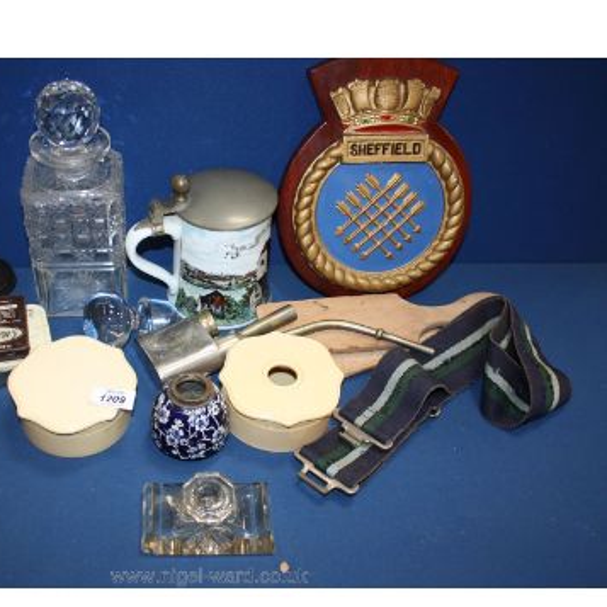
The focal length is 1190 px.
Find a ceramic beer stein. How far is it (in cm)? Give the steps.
Location: (213, 243)
Opposite edges: (211, 170), (221, 329)
Apparent size = sqrt((221 - 211)^2 + (329 - 170)^2) = 159 px
Physical size ≈ 15.4 cm
Distance from the camera = focal length * physical size / apparent size = 1190 * 15.4 / 159 = 115.3 cm
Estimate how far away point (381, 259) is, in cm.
123.1
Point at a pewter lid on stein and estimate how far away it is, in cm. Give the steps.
Location: (228, 199)
Opposite edges: (189, 201), (277, 198)
Apparent size = sqrt((277 - 189)^2 + (201 - 198)^2) = 88 px
Physical size ≈ 8.4 cm
Distance from the camera = focal length * physical size / apparent size = 1190 * 8.4 / 88 = 113.6 cm
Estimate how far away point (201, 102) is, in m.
1.169
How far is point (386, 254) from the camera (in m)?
1.227
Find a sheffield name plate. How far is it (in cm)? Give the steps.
Location: (376, 181)
Opposite edges: (357, 291), (395, 60)
Apparent size = sqrt((395 - 357)^2 + (291 - 60)^2) = 234 px
Physical size ≈ 23.4 cm
Distance from the camera = focal length * physical size / apparent size = 1190 * 23.4 / 234 = 119.0 cm
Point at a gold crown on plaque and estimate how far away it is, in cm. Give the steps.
Location: (385, 101)
Opposite edges: (334, 104), (439, 96)
Apparent size = sqrt((439 - 334)^2 + (104 - 96)^2) = 105 px
Physical size ≈ 10.2 cm
Distance from the camera = focal length * physical size / apparent size = 1190 * 10.2 / 105 = 115.6 cm
